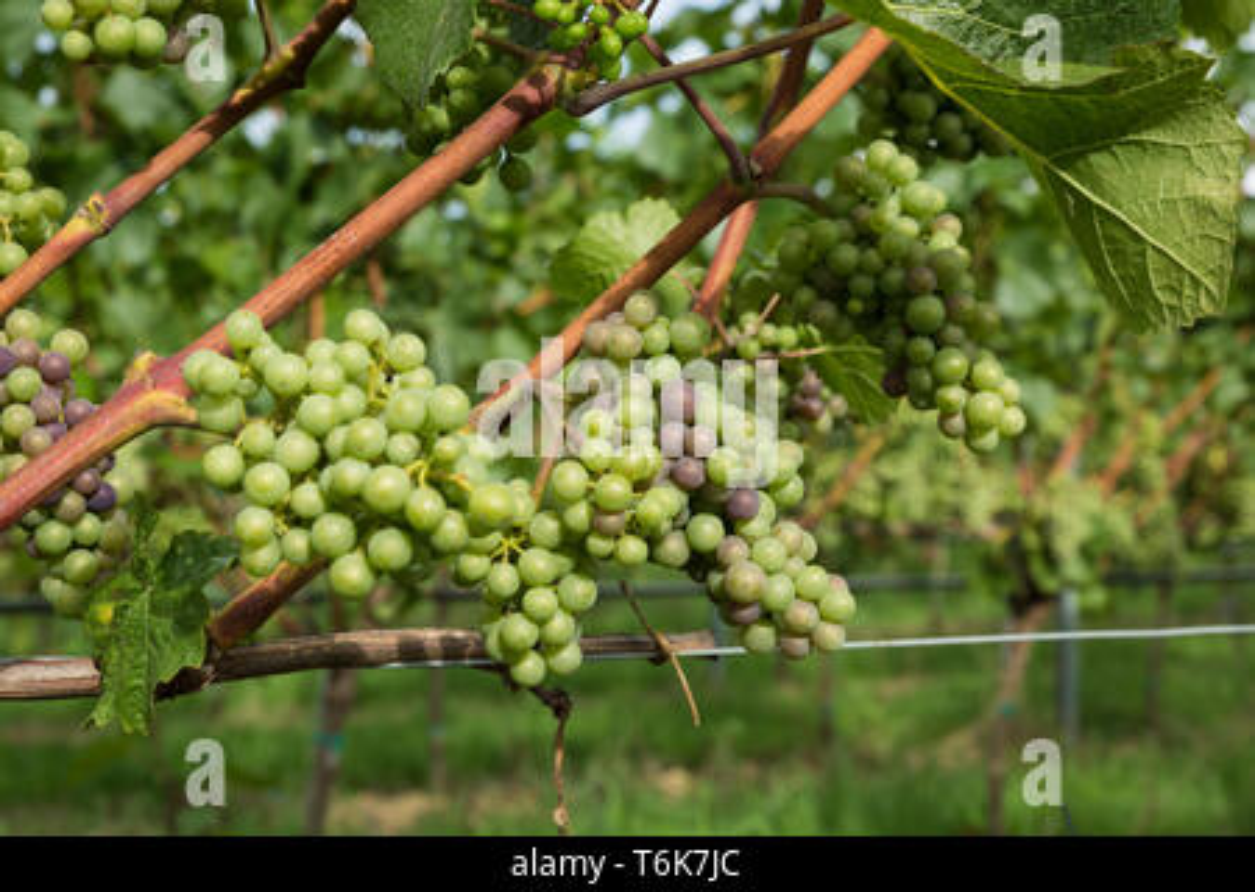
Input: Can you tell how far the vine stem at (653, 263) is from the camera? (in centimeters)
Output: 54.2 centimetres
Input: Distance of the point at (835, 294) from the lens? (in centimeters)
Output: 60.9 centimetres
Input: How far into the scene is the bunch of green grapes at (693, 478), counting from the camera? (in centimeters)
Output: 51.7 centimetres
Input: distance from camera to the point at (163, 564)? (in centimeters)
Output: 53.5 centimetres
